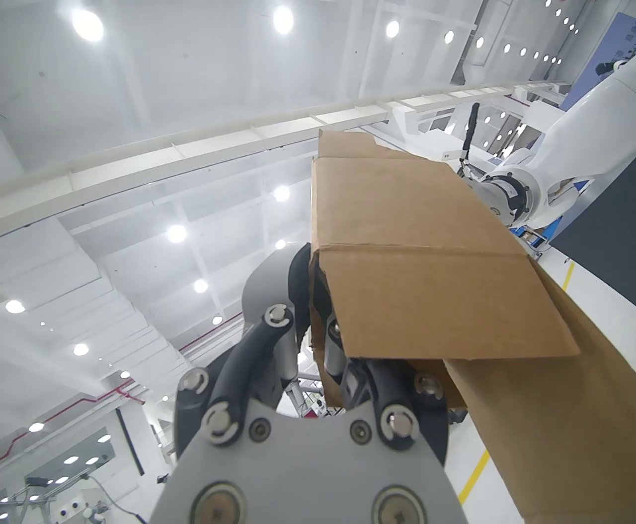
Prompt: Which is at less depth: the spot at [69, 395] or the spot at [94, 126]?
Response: The spot at [94, 126].

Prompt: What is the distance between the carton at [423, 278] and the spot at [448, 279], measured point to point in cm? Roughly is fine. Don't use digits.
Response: One centimetre.

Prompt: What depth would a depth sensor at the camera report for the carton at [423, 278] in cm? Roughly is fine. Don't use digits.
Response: Eight centimetres.

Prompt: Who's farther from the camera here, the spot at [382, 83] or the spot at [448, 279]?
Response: The spot at [382, 83].

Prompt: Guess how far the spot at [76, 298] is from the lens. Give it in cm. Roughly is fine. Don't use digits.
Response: Four hundred eight centimetres.

